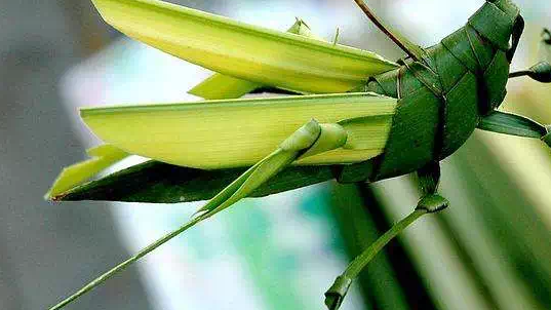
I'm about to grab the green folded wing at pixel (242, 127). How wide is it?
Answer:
Side to side, the width of the green folded wing at pixel (242, 127) is about 14 mm.
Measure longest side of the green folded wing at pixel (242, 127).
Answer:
Judging from the image, the green folded wing at pixel (242, 127) is about 63 mm long.
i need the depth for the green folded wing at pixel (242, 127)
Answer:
The green folded wing at pixel (242, 127) is at a depth of 221 mm.
